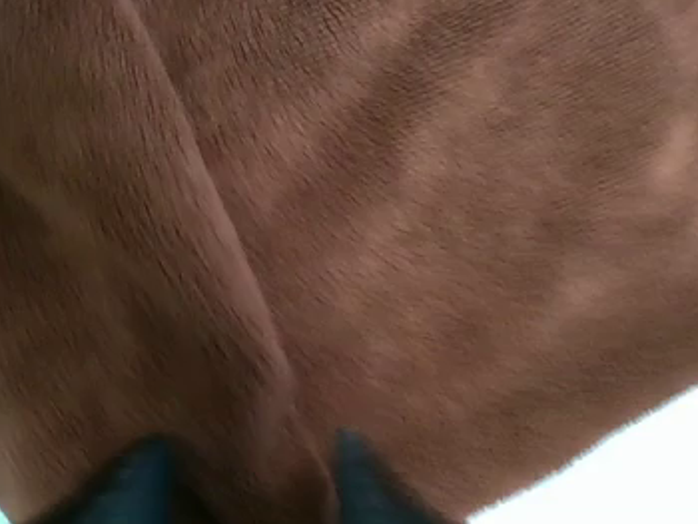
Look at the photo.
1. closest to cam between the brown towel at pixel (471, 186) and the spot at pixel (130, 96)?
The spot at pixel (130, 96).
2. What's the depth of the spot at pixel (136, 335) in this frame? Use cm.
14.0cm.
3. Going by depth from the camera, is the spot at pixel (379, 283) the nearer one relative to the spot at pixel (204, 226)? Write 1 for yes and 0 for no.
0
